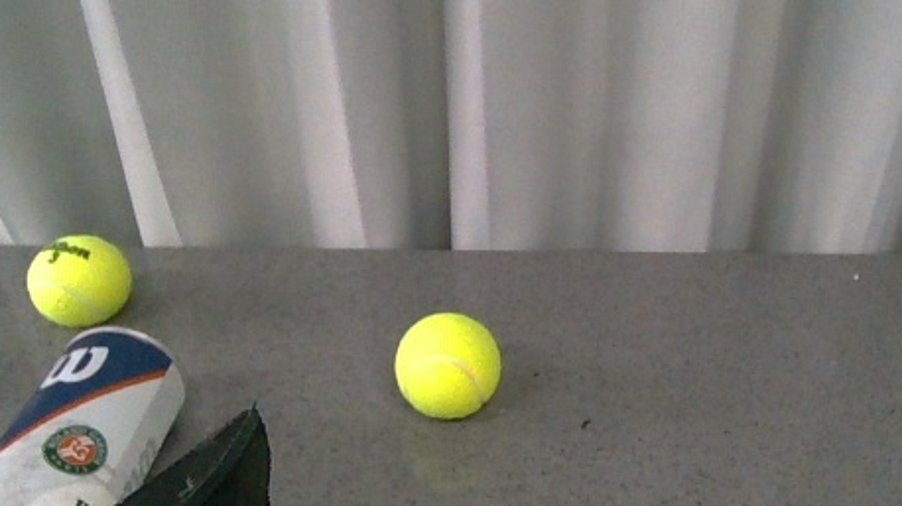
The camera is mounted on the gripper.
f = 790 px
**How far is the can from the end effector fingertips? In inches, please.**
15.3 inches.

